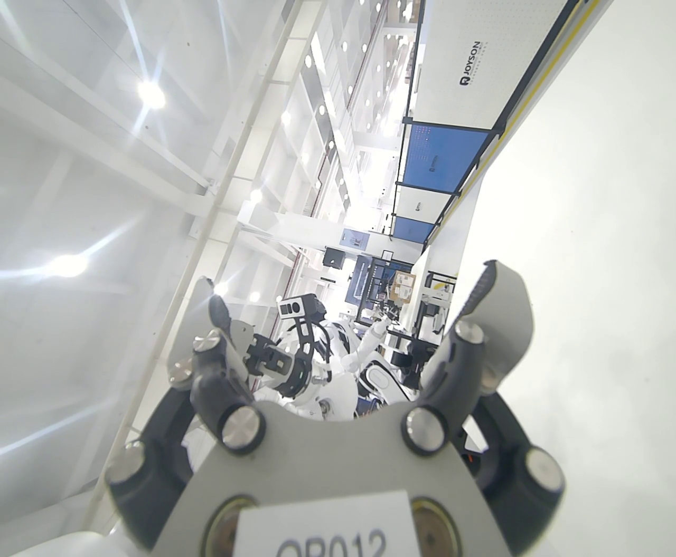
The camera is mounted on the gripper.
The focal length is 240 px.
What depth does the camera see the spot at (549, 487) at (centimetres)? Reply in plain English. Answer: The z-distance from the camera to the spot at (549, 487) is 6 cm.
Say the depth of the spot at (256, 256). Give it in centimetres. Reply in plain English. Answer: In camera coordinates, the spot at (256, 256) has a depth of 422 cm.
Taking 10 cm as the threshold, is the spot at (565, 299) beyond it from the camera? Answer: Yes.
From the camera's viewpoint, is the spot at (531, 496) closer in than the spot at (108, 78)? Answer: Yes.
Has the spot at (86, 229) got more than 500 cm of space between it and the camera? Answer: No.
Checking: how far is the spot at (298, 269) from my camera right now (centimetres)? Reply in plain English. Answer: From the look of it, the spot at (298, 269) is 510 cm from the camera.
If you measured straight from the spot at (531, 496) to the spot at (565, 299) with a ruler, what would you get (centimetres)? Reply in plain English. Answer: The actual distance between the spot at (531, 496) and the spot at (565, 299) is close to 23 cm.
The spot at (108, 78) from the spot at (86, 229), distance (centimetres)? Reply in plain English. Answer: In the real scene, the spot at (108, 78) and the spot at (86, 229) are separated by 154 cm, point to point.
